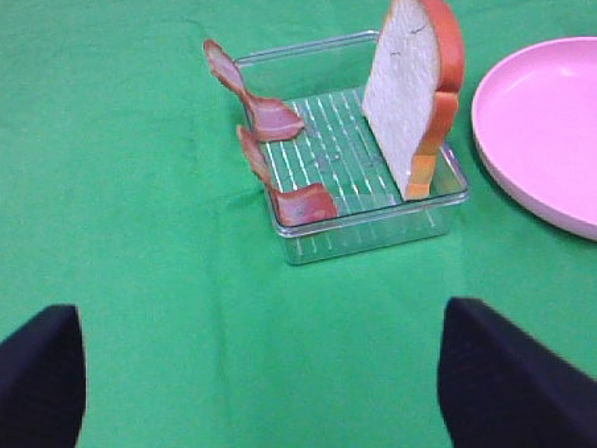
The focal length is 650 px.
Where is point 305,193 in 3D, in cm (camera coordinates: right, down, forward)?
(0.6, -2.3, 49.9)

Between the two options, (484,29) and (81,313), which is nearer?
(81,313)

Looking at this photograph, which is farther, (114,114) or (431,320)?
(114,114)

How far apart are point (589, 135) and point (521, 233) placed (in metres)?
0.113

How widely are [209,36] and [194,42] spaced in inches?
0.69

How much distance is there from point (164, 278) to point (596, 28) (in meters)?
0.462

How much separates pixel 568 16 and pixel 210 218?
405 mm

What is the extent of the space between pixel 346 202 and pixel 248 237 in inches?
3.10

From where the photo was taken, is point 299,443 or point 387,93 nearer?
point 299,443

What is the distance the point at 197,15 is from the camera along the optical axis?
2.157 ft

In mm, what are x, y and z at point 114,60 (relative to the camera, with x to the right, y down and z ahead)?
(-179, -159, 615)

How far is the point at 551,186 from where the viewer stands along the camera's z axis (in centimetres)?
49.3

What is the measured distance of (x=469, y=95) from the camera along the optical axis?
56.7 centimetres

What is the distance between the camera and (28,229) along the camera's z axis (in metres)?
0.488

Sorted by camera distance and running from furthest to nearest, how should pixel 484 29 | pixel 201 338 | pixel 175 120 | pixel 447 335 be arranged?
pixel 484 29 → pixel 175 120 → pixel 201 338 → pixel 447 335

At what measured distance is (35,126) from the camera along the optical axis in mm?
559

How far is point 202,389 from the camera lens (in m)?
0.410

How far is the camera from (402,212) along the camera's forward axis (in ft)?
1.422

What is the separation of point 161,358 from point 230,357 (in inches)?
1.74

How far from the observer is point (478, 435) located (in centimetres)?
10.8

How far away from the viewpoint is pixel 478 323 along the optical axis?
0.108 metres

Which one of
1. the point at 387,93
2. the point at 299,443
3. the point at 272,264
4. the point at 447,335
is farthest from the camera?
the point at 387,93

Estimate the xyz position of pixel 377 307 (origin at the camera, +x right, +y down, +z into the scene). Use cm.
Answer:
(5.2, 5.5, 44.2)
